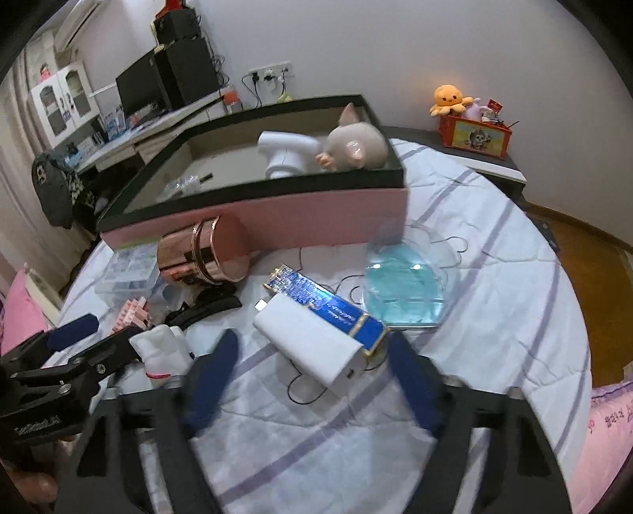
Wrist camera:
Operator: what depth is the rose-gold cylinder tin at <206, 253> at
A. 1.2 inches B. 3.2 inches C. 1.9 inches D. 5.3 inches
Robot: D.
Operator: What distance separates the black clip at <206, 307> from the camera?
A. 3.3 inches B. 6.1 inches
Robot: B.
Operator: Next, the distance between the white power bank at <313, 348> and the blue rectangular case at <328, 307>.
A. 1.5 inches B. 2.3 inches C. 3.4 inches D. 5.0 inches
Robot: A.
